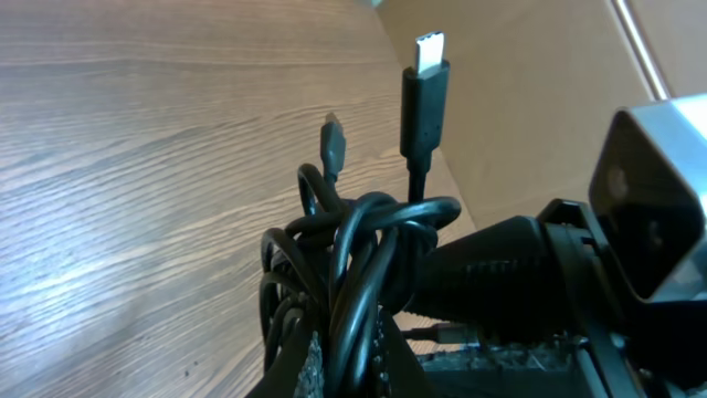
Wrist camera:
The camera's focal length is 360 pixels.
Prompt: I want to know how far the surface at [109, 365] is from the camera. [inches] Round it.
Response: 13 inches

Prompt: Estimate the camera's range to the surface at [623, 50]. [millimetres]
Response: 651 millimetres

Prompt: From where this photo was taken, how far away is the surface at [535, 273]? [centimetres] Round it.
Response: 13 centimetres

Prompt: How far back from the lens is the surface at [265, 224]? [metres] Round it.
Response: 0.51 metres

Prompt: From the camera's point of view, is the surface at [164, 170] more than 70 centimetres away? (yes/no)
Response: No

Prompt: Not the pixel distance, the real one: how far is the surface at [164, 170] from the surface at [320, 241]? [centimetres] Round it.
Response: 39 centimetres

